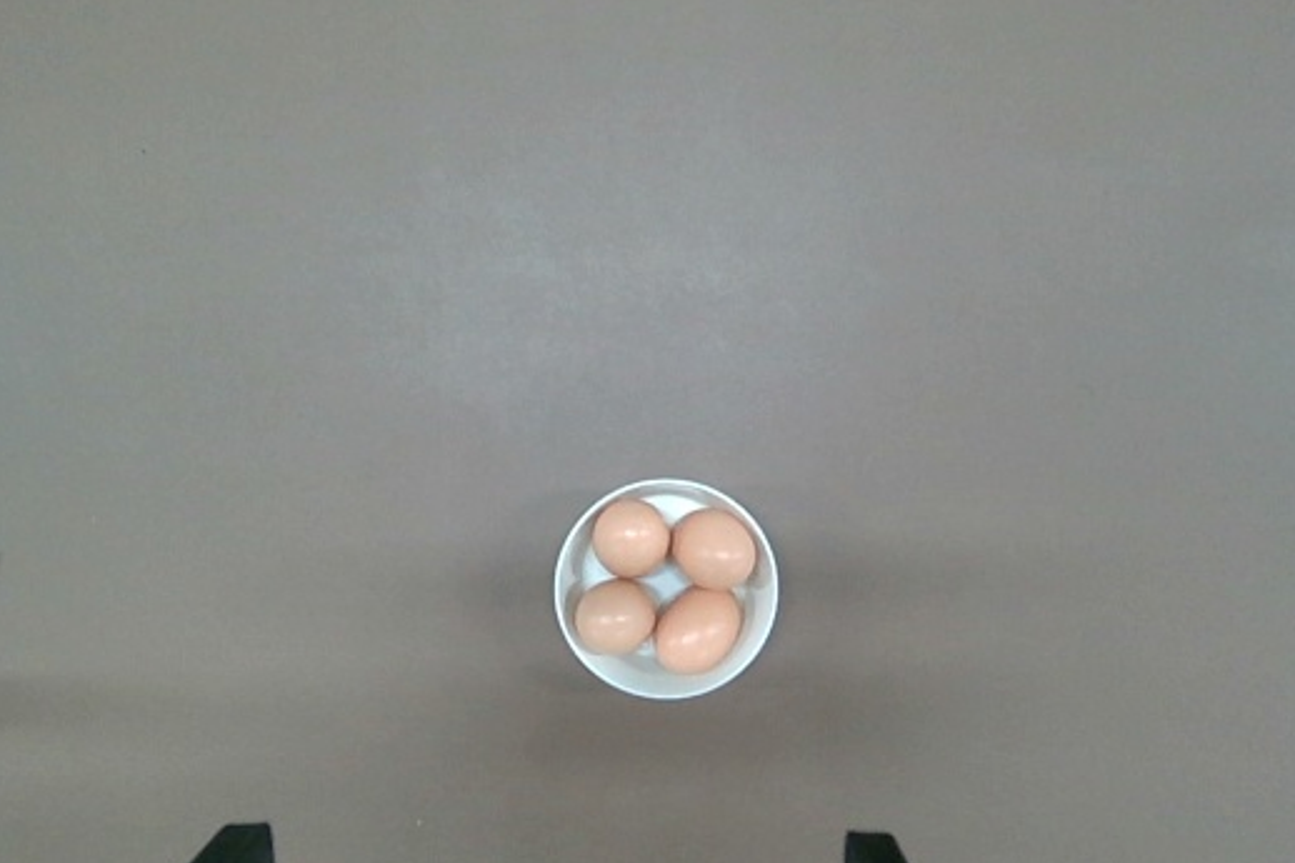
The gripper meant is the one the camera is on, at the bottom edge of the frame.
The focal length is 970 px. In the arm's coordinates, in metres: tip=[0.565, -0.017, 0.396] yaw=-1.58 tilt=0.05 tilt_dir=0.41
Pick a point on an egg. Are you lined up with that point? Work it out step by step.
Egg: at (701, 626)
Where the gripper would land: (618, 563)
Offset right in the picture ≈ 0.044 m
Offset up in the picture ≈ -0.035 m
Picture right, in the arm's axes = (cos(yaw), sin(yaw)) = (cos(-1.58), sin(-1.58)) = (-0.009, -1.000)
Picture up, in the arm's axes = (-sin(yaw), cos(yaw)) = (1.000, -0.009)
Move = offset right × picture right + offset up × picture up = 0.044 × (-0.009, -1.000) + (-0.035) × (1.000, -0.009) = (-0.035, -0.044) m
New position = tip + move = (0.565, -0.017) + (-0.035, -0.044) = (0.530, -0.061) m
Distance to move = √((-0.035)² + (-0.044)²) = 0.056 m
Lined up (within 0.02 m)? 0.056 ≥ 0.02, so no
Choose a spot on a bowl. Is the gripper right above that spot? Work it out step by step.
Bowl: at (678, 496)
Where the gripper would land: (618, 563)
Offset right in the picture ≈ 0.034 m
Offset up in the picture ≈ 0.033 m
Picture right, in the arm's axes = (cos(yaw), sin(yaw)) = (cos(-1.58), sin(-1.58)) = (-0.009, -1.000)
Picture up, in the arm's axes = (-sin(yaw), cos(yaw)) = (1.000, -0.009)
Move = offset right × picture right + offset up × picture up = 0.034 × (-0.009, -1.000) + 0.033 × (1.000, -0.009) = (0.033, -0.034) m
New position = tip + move = (0.565, -0.017) + (0.033, -0.034) = (0.598, -0.051) m
Distance to move = √(0.033² + (-0.034)²) = 0.047 m
Lined up (within 0.02 m)? 0.047 ≥ 0.02, so no
